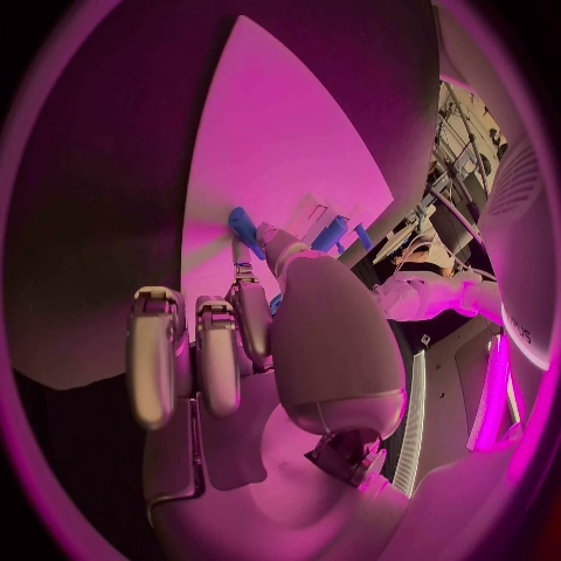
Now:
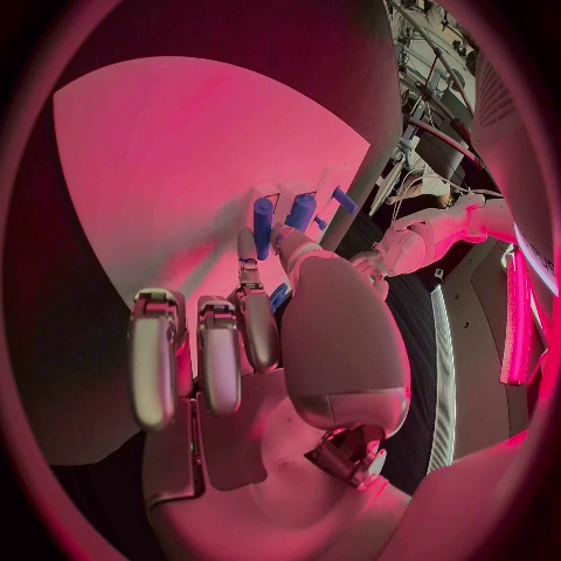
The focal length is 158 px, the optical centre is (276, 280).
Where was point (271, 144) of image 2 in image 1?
[333, 169]
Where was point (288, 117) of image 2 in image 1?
[350, 155]
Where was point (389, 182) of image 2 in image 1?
[398, 239]
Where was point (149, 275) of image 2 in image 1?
[214, 217]
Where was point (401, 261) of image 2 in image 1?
[396, 307]
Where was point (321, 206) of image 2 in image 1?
[344, 234]
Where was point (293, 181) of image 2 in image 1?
[335, 203]
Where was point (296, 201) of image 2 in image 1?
[336, 219]
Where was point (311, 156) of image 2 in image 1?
[352, 190]
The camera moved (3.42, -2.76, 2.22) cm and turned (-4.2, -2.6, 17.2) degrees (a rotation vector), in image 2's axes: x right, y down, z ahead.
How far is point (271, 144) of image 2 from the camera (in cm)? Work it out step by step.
Match in image 1: (333, 169)
Lens distortion: too large to triangulate
Estimated depth: about 9.7 cm
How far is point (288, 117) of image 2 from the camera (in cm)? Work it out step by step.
Match in image 1: (350, 155)
Lens distortion: too large to triangulate
Estimated depth: about 8.9 cm
